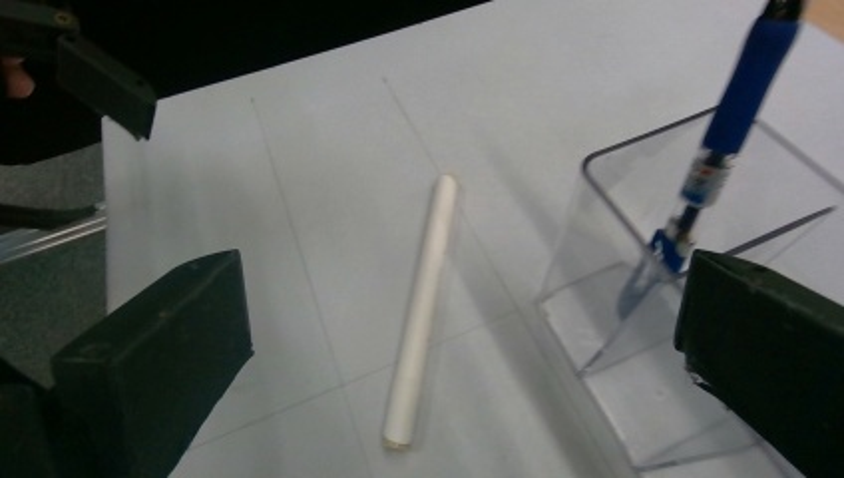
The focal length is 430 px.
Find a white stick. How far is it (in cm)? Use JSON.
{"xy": [399, 423], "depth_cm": 18.1}
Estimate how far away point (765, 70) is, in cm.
12.3
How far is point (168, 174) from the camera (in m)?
0.281
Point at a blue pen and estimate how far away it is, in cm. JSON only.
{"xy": [771, 34], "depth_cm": 11.8}
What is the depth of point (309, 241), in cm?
24.5
